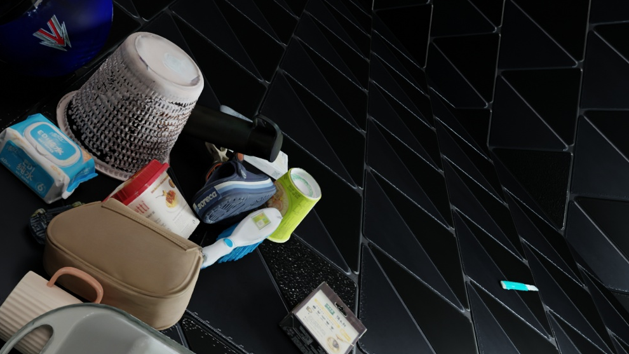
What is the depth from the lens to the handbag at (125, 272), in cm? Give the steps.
Opposite edges: (51, 220), (191, 295)
Physical size across the view ≈ 20.9 cm
Apparent size = sqrt((191 - 51)^2 + (295 - 220)^2) = 159 px
Focal length ≈ 580 px
Depth = focal length * physical size / apparent size = 580 * 20.9 / 159 = 76.2 cm
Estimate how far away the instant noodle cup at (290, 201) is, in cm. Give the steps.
Opposite edges: (314, 178), (267, 239)
Physical size across the view ≈ 15.0 cm
Apparent size = sqrt((314 - 267)^2 + (239 - 178)^2) = 77 px
Depth = focal length * physical size / apparent size = 580 * 15.0 / 77 = 113.0 cm
